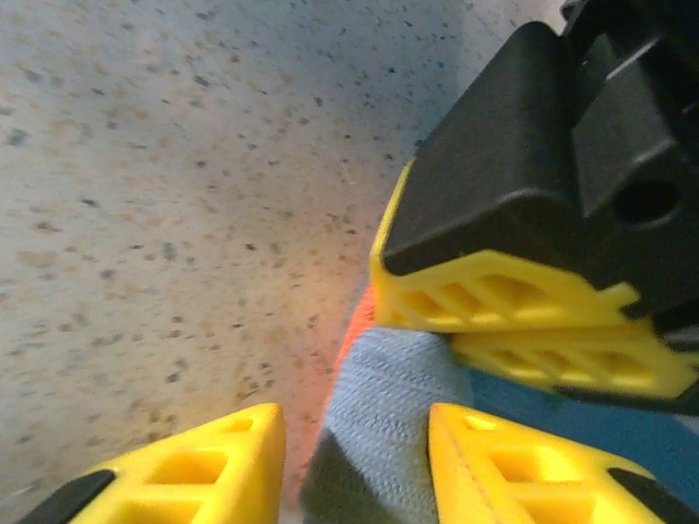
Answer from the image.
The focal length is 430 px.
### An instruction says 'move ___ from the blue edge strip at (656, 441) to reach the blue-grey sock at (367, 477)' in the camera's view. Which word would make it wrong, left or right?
Right.

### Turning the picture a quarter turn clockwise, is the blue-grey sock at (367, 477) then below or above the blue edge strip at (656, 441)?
Above.

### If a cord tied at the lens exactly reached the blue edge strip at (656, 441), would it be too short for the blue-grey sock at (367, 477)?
No.

